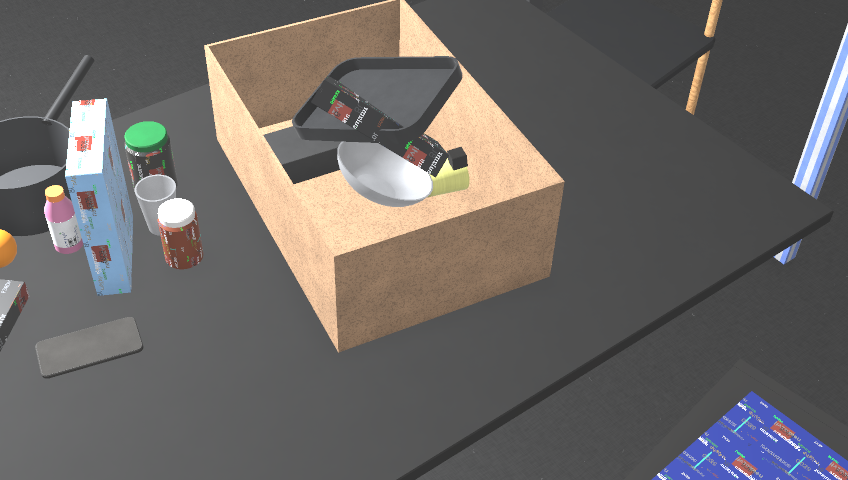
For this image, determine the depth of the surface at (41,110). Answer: 3.57 metres
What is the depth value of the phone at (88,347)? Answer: 1.73 metres
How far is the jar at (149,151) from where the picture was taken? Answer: 1.92 metres
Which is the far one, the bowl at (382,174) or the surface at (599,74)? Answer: the surface at (599,74)
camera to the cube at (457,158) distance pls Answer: 1.95 metres
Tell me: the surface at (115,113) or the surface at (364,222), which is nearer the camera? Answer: the surface at (364,222)
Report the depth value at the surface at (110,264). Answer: 1.78 metres
